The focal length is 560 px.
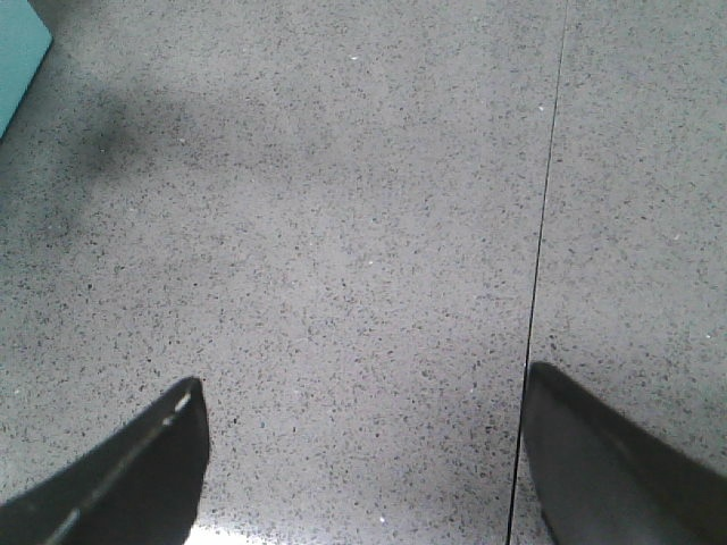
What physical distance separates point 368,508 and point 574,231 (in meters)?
0.208

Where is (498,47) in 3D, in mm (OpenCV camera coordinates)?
(104, -161, 426)

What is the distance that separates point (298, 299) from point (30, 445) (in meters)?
0.192

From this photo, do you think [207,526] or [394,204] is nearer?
[207,526]

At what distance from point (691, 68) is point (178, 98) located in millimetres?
383

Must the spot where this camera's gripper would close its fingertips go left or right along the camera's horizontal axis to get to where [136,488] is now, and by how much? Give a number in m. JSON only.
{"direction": "left", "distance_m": 0.035}

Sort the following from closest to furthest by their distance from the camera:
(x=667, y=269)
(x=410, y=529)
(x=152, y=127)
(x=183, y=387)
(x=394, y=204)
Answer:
(x=183, y=387) → (x=410, y=529) → (x=667, y=269) → (x=394, y=204) → (x=152, y=127)

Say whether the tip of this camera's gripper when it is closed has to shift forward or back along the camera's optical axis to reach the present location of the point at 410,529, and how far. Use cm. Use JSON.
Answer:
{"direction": "forward", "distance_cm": 18.7}

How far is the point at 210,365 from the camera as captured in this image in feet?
1.180

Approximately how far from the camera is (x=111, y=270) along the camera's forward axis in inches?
15.79

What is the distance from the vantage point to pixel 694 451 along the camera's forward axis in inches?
11.65

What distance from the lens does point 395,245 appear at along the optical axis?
37.2 cm

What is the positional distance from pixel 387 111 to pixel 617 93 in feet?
0.526

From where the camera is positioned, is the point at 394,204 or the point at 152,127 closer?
the point at 394,204

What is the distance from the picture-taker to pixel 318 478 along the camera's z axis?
0.321 metres

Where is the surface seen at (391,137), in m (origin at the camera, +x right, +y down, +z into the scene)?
(0.023, -0.089, 0.408)

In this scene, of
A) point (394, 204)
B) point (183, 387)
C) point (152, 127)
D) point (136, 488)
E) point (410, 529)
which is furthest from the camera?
point (152, 127)

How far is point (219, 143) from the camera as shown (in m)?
0.432

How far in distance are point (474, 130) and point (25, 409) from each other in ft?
1.170

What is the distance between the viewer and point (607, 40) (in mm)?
412

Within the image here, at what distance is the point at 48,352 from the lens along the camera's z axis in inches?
15.07

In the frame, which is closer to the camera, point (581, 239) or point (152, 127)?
point (581, 239)

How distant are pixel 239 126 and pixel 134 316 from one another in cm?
16.3

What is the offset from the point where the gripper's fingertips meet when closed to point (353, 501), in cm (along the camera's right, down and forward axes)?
(-0.6, 10.3, 19.7)

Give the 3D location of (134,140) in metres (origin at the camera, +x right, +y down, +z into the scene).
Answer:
(-0.179, -0.095, 0.447)

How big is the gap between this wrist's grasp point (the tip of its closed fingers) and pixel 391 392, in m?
0.223

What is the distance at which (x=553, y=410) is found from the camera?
98mm
